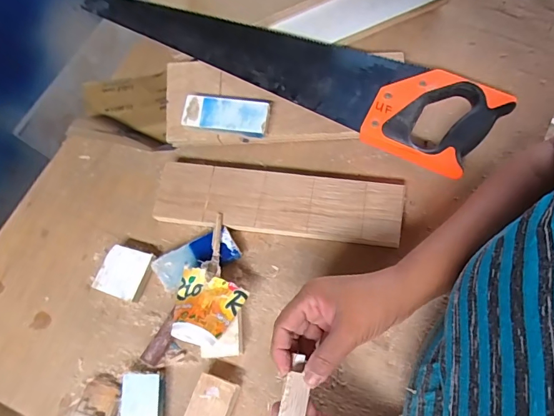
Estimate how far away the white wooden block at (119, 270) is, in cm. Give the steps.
Opposite edges: (131, 246), (113, 297)
Physical size ≈ 6.0 cm
Size in the image = √((131 - 113)² + (297 - 246)²) = 54 px
Focal length ≈ 410 px
Depth = focal length · physical size / size in the image = 410 · 6.0 / 54 = 45.6 cm
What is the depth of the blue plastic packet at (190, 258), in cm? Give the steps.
Opposite edges: (158, 279), (233, 240)
Physical size ≈ 9.3 cm
Size in the image = √((233 - 158)² + (279 - 240)²) = 85 px
Depth = focal length · physical size / size in the image = 410 · 9.3 / 85 = 44.9 cm
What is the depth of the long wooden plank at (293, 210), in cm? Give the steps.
Opposite edges: (157, 189), (402, 216)
Physical size ≈ 28.3 cm
Size in the image = √((402 - 157)² + (216 - 189)²) = 246 px
Depth = focal length · physical size / size in the image = 410 · 28.3 / 246 = 47.2 cm
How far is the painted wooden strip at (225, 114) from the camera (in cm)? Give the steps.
Opposite edges: (182, 112), (267, 121)
Physical size ≈ 9.7 cm
Size in the image = √((267 - 182)² + (121 - 112)²) = 85 px
Depth = focal length · physical size / size in the image = 410 · 9.7 / 85 = 46.8 cm
